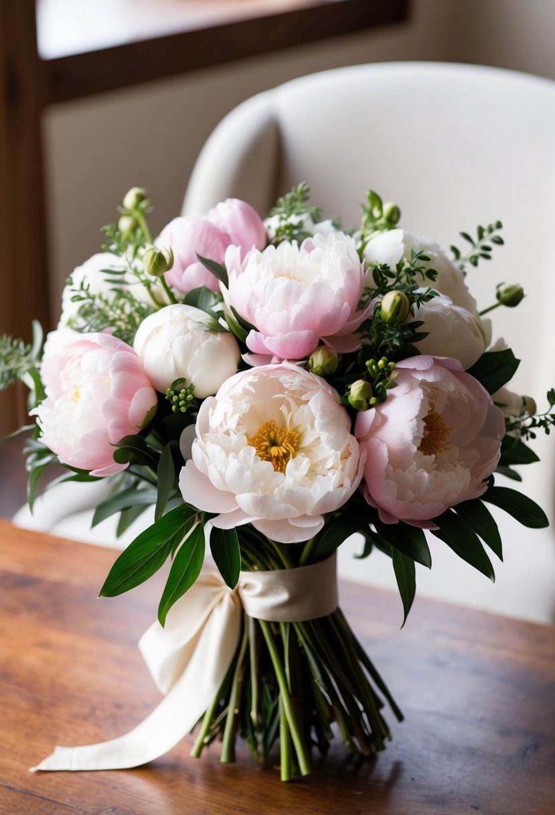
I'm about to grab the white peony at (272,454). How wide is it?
10.4 centimetres

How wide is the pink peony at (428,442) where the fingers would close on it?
10.3 centimetres

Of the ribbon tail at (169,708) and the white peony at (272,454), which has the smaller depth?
the white peony

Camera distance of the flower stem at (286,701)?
101.9 centimetres

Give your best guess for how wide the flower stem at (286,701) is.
0.6 centimetres

